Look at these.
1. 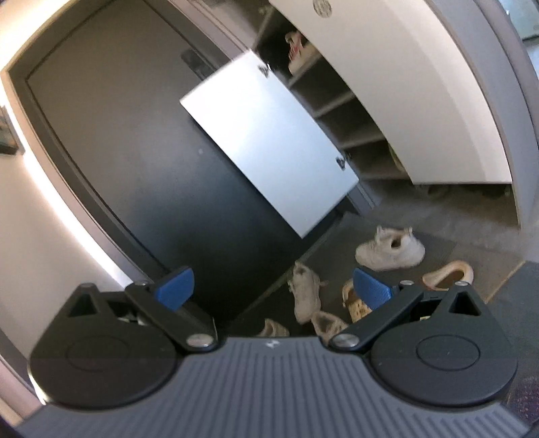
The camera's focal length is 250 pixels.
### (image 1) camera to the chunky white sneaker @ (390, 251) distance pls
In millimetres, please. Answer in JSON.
{"result_mm": 754}

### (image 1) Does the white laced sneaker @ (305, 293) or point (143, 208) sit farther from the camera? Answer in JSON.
{"result": "point (143, 208)"}

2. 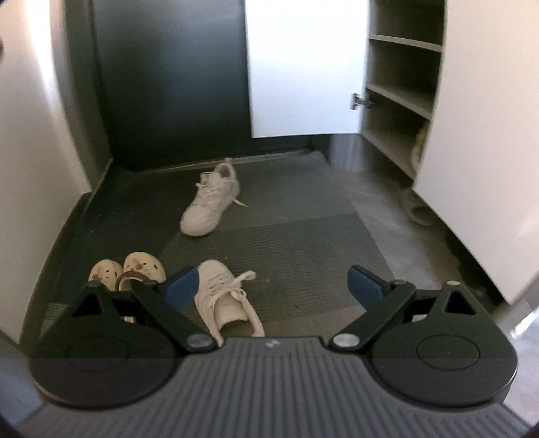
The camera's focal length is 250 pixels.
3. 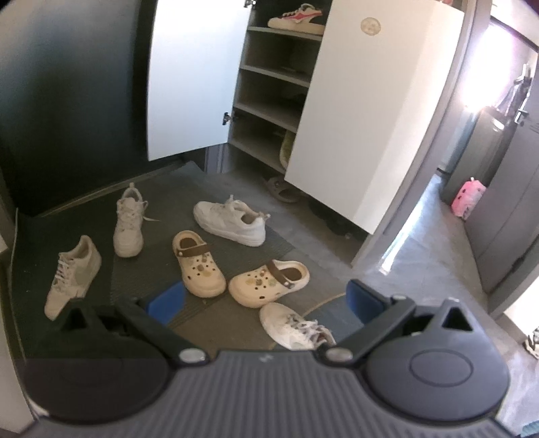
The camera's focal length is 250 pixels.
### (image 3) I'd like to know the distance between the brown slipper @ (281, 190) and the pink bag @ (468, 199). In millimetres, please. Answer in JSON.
{"result_mm": 1482}

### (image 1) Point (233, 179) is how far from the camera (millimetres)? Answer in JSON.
{"result_mm": 1214}

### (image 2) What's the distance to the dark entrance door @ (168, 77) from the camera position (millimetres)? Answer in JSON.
{"result_mm": 812}

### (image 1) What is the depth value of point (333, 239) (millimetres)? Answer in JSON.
{"result_mm": 1243}

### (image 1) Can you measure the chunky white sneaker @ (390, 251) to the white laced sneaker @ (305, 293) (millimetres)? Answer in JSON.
{"result_mm": 370}

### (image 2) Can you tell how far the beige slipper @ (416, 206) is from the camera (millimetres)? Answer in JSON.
{"result_mm": 742}

